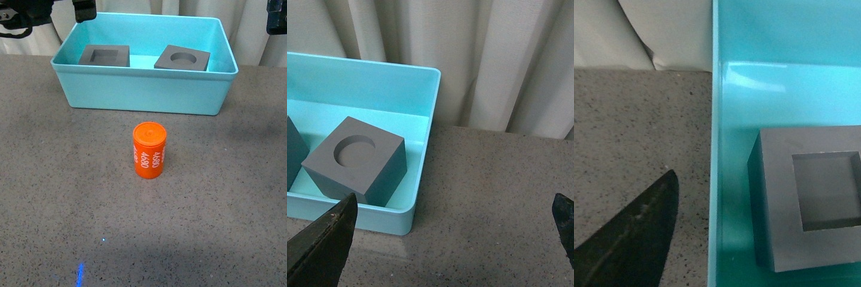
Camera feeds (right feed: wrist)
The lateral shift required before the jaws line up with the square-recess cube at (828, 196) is 0.037m to the right.
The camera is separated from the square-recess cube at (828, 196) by 0.189m.
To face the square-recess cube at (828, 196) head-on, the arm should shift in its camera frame down.
